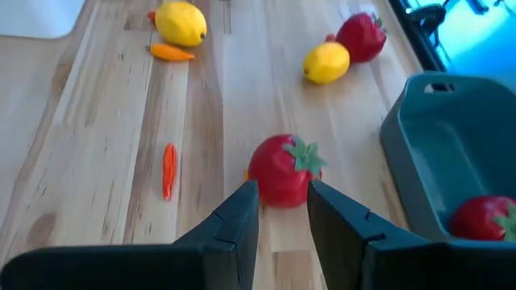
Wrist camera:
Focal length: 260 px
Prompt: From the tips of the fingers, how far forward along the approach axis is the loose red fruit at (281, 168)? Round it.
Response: Approx. 10 centimetres.

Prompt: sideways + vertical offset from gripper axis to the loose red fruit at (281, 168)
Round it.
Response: 1 centimetre right, 4 centimetres down.

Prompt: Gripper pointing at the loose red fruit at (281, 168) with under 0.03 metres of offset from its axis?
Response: no

